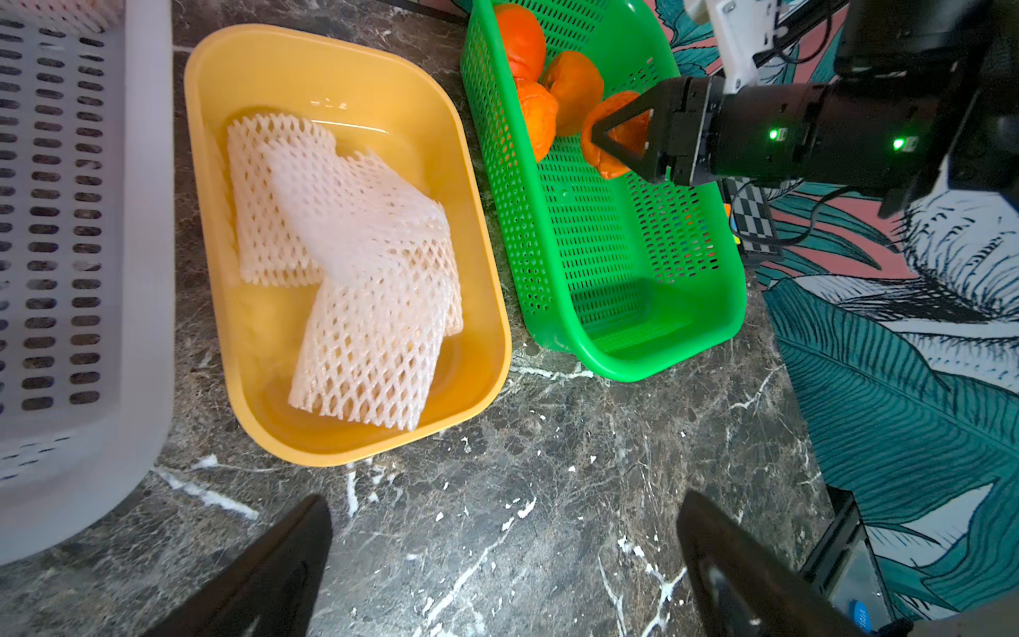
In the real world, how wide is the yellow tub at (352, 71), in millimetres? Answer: About 163 mm
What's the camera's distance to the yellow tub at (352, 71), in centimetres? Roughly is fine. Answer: About 25 cm
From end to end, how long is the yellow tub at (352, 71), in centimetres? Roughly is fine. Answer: About 25 cm
